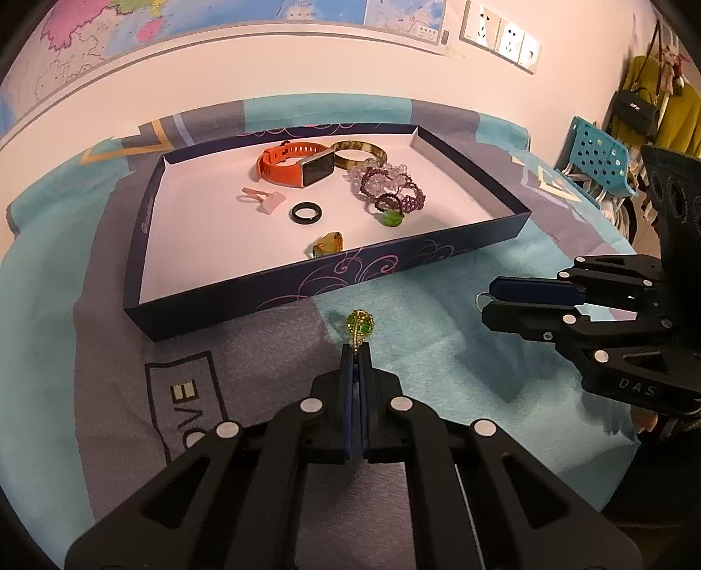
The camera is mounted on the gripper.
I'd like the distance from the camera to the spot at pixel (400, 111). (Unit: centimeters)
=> about 35.3 cm
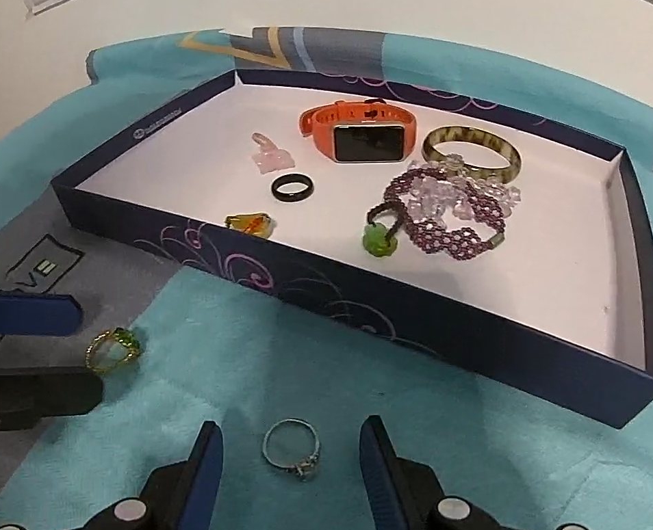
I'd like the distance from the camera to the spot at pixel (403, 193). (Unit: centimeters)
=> about 20.4 cm
